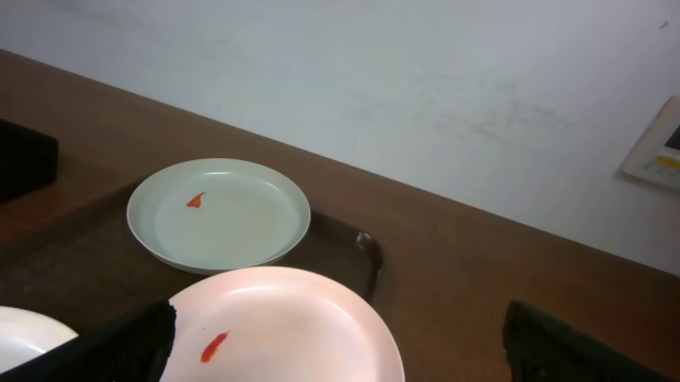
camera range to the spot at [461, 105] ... 56.7 centimetres
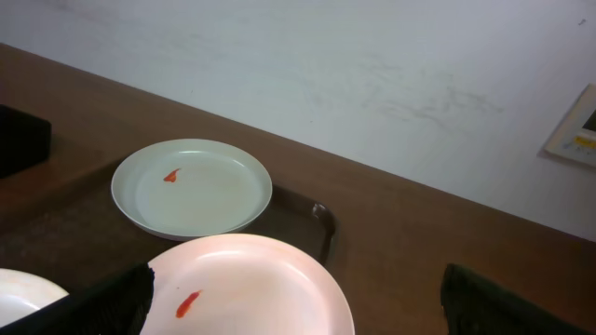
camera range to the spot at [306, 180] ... 51.8 centimetres
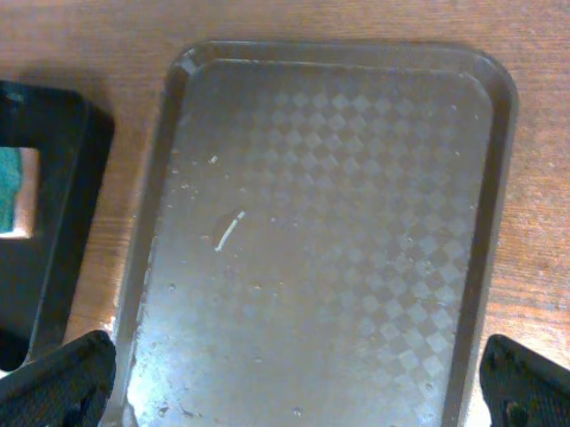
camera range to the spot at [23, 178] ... 40.7 centimetres
